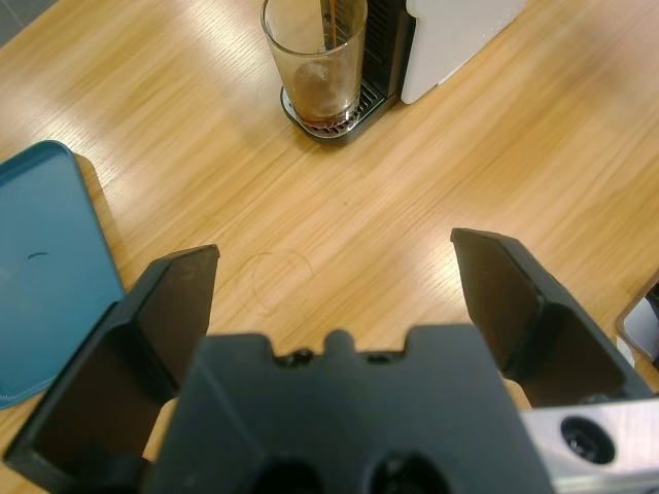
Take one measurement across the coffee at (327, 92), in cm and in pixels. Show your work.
Real size ~ 5.3 cm
Opposite edges: (293, 92), (357, 92)
Apparent size = 357 - 293 = 64 px
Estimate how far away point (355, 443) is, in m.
0.04
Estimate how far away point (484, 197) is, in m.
0.28
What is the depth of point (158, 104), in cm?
31.4
